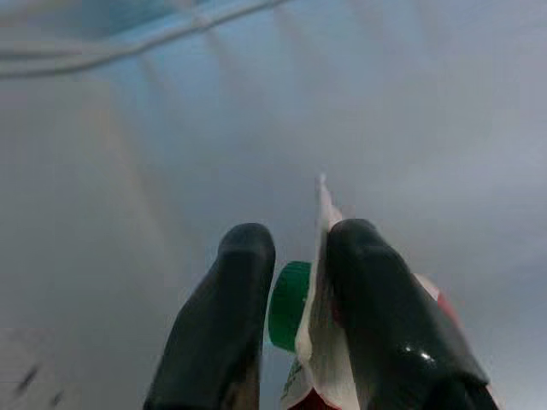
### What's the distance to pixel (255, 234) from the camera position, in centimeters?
about 8.3 centimeters

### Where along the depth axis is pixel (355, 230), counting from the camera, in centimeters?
about 8.4 centimeters

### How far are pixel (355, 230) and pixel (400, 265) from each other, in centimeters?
about 1.5 centimeters

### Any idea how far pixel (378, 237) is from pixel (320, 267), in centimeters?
about 1.6 centimeters

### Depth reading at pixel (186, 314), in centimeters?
about 6.5 centimeters

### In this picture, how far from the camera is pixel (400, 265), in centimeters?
about 7.2 centimeters

